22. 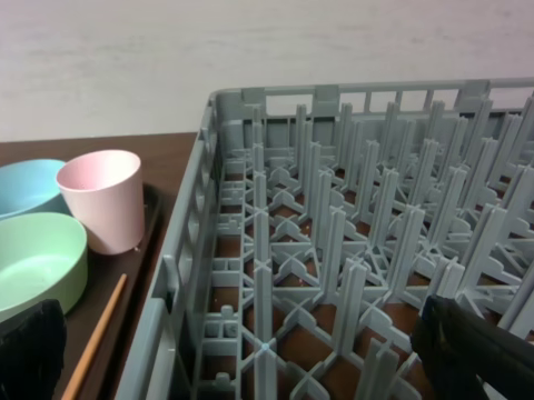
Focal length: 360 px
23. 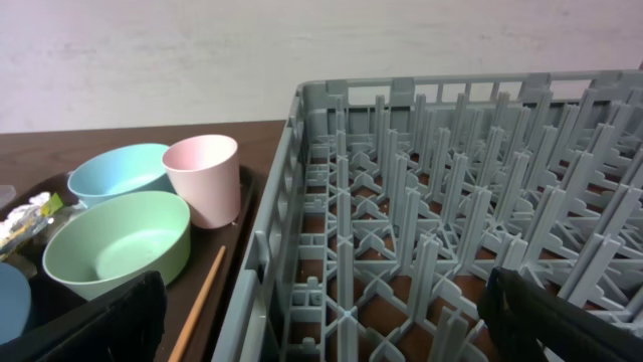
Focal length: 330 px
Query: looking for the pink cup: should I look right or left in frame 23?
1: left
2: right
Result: 1
